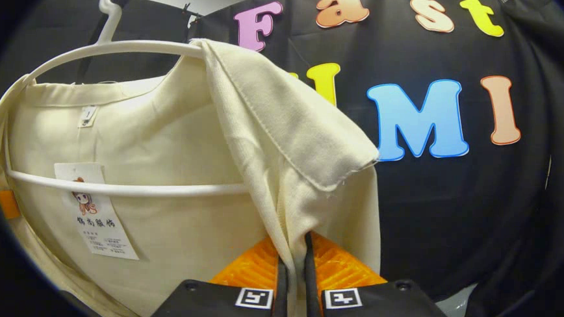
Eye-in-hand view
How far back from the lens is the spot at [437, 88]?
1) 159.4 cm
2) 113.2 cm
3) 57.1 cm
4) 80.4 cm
3) 57.1 cm
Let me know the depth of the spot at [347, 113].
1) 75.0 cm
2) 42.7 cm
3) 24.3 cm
1) 75.0 cm
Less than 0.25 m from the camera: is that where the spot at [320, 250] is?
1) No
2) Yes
2) Yes
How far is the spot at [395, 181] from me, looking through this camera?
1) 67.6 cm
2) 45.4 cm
1) 67.6 cm
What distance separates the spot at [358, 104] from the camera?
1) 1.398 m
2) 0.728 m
2) 0.728 m
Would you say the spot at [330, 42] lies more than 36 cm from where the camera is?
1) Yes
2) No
1) Yes
